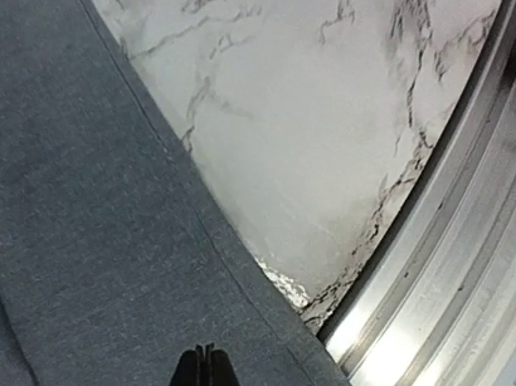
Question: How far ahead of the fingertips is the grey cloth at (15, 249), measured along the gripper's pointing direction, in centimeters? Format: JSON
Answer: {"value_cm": 6.1}

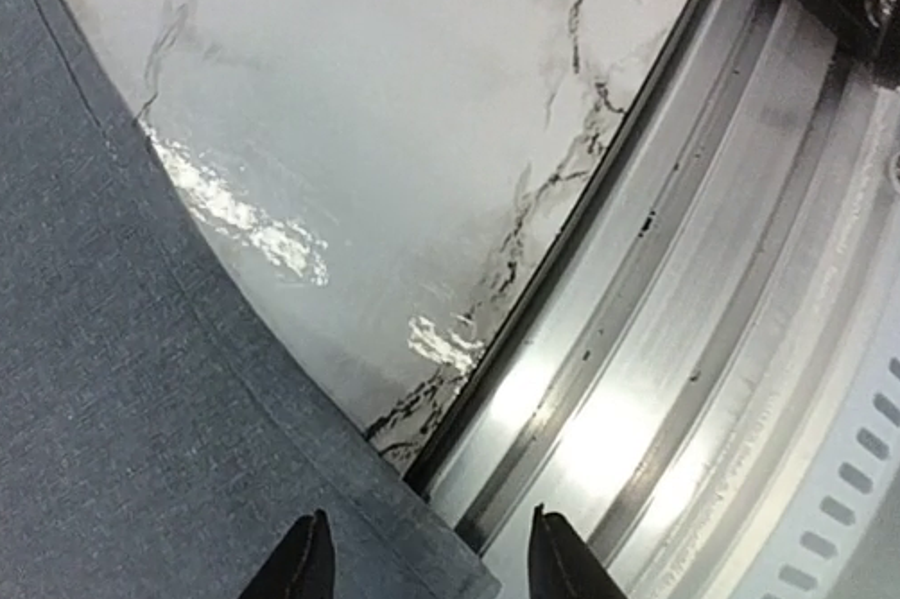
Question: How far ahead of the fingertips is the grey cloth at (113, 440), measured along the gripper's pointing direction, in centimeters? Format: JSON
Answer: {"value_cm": 1.8}

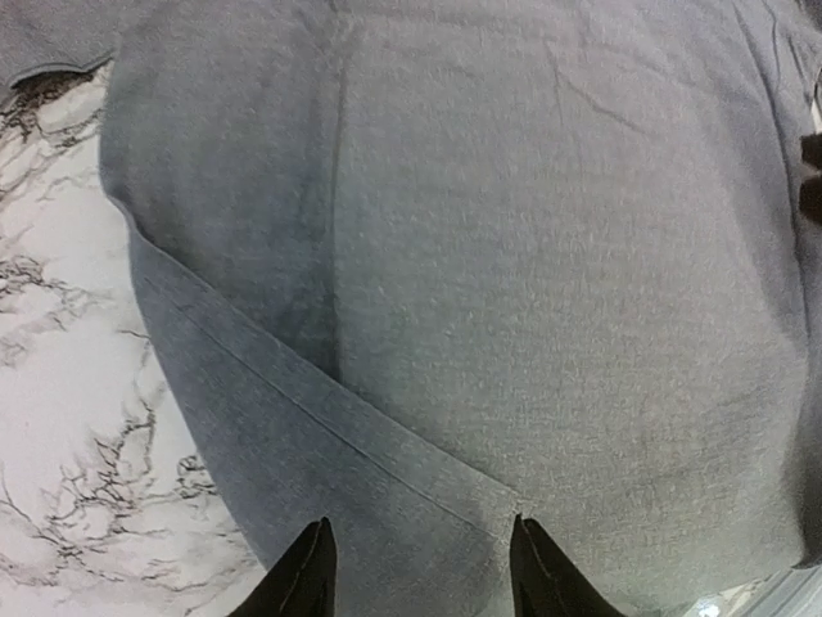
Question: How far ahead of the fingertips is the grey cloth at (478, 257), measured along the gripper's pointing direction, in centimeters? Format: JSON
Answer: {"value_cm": 8.6}

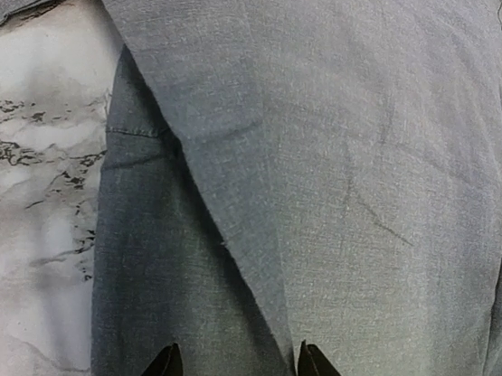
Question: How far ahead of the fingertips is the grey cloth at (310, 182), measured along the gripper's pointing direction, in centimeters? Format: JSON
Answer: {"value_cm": 4.9}

